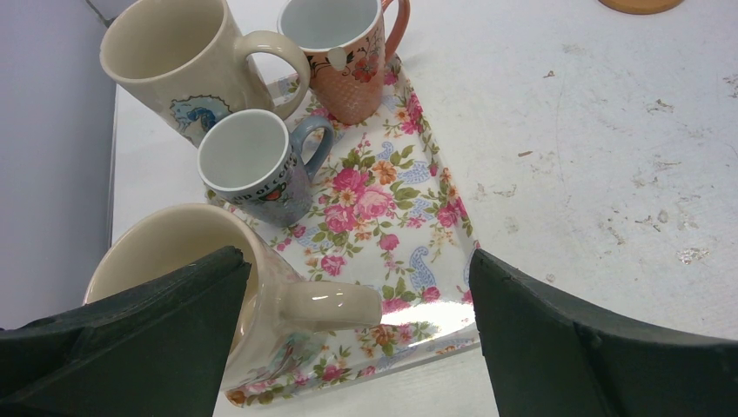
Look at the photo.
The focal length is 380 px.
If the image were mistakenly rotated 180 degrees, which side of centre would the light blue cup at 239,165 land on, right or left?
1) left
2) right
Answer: 2) right
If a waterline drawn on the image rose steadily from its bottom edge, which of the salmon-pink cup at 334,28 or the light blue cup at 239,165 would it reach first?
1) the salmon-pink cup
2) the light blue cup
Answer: 2) the light blue cup
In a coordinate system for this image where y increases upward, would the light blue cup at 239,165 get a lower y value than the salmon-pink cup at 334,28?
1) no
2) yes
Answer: 2) yes
